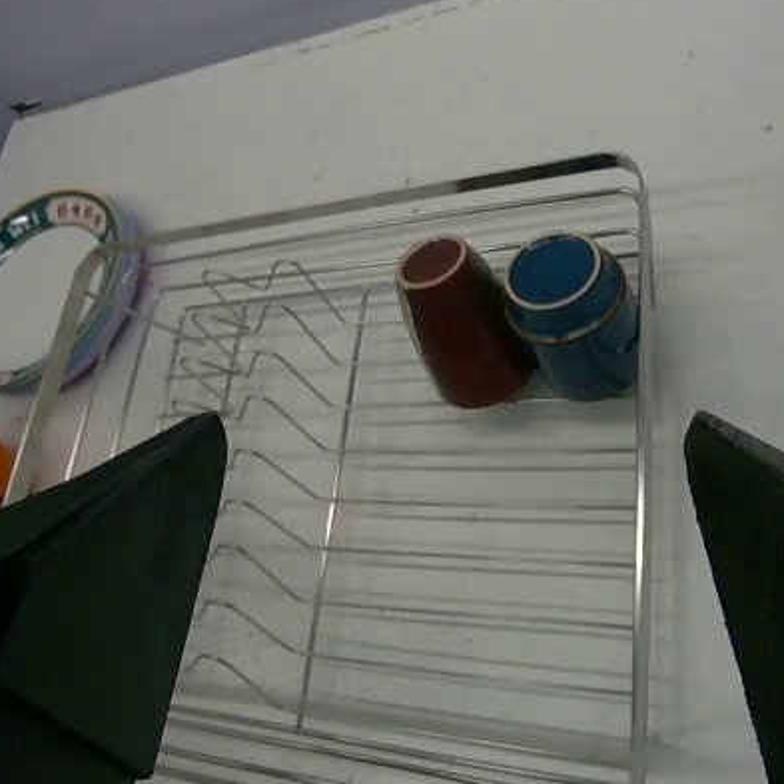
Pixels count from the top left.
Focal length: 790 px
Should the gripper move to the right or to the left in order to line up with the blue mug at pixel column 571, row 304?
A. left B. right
B
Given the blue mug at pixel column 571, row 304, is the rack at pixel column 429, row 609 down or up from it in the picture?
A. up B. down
B
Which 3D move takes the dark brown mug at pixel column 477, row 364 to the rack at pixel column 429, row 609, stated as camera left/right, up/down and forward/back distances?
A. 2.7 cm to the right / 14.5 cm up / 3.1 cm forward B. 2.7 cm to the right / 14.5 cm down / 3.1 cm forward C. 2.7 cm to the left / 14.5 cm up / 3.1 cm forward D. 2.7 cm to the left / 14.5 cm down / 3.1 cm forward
D
